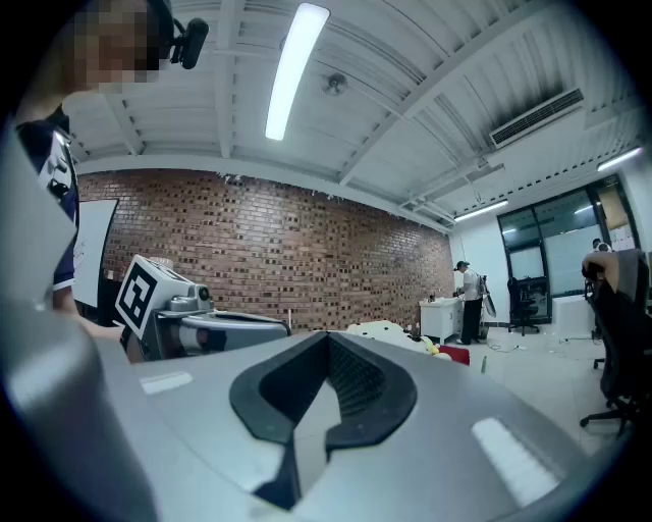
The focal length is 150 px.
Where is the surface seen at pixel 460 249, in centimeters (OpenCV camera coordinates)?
(329.4, -19.7, 321.9)

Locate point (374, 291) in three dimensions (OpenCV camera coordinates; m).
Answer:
(0.626, 0.495, 2.156)

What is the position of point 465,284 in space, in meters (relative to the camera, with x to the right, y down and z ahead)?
(2.340, 0.489, 2.164)

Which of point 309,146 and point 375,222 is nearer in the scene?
point 309,146

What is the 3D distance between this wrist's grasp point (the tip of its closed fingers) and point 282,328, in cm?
5.5

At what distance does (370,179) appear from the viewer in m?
2.366

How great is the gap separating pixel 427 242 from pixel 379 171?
1871 mm

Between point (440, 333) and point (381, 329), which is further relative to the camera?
point (440, 333)

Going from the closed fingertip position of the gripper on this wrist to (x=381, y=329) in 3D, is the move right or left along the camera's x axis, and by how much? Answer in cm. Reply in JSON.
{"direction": "right", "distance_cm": 31.5}

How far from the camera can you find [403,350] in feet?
0.239

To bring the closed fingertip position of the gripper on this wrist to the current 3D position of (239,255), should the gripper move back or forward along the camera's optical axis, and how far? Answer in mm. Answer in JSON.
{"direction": "forward", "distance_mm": 1387}

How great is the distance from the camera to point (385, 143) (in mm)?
1647

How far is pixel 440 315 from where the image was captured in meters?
2.199

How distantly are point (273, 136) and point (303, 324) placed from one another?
1.981 metres

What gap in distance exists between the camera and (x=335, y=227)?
2.065m

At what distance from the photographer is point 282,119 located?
1020mm

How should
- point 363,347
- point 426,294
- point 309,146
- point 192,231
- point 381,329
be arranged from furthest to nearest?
1. point 426,294
2. point 309,146
3. point 192,231
4. point 381,329
5. point 363,347

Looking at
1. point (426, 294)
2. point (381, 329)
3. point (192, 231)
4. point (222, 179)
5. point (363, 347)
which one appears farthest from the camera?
point (426, 294)

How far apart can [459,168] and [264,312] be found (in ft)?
10.281

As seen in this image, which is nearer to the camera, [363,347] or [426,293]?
[363,347]

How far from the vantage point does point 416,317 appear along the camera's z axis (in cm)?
246.5

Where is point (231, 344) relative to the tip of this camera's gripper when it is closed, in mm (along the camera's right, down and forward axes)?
(-82, 25, 6)

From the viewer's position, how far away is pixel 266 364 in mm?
61

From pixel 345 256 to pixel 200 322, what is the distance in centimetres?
197.4

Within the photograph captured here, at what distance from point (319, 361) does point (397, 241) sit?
2766 mm

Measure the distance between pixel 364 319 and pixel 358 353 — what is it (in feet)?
6.975

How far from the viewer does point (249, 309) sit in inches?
56.67
